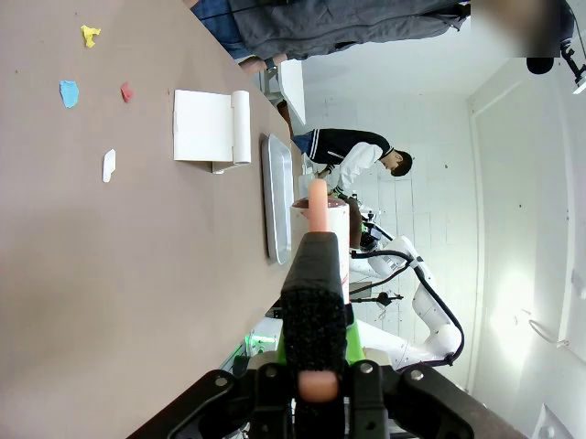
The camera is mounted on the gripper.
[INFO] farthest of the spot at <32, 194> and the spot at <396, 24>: the spot at <396, 24>
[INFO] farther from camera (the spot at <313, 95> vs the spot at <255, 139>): the spot at <313, 95>
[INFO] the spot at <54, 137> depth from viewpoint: 22.3 centimeters
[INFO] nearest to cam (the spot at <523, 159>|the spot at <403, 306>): the spot at <523, 159>
